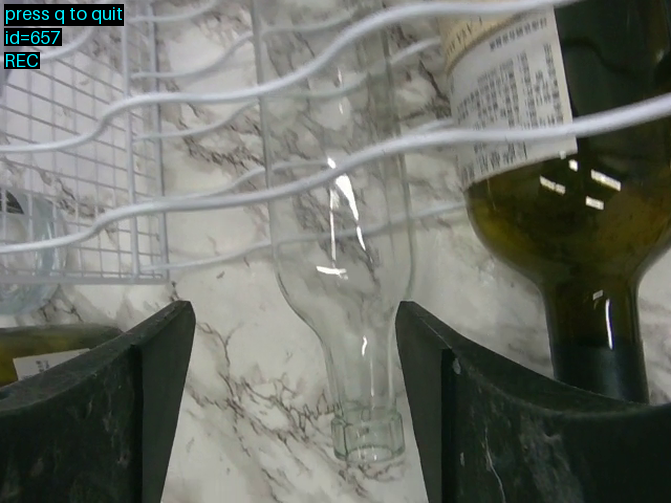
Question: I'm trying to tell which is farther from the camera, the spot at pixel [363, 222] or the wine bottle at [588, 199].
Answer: spot at pixel [363, 222]

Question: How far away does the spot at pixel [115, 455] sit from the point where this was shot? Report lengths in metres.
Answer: 0.087

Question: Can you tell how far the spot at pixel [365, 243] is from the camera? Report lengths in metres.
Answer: 0.232

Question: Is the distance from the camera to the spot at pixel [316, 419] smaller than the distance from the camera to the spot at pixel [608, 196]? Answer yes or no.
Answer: no

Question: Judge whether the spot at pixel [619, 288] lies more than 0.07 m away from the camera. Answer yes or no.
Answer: yes

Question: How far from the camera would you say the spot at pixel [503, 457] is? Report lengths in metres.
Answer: 0.067

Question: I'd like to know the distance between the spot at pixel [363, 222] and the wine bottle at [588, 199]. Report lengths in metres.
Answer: 0.110

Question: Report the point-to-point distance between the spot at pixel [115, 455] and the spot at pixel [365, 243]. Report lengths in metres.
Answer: 0.163

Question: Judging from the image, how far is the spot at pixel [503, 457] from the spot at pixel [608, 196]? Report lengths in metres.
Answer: 0.107

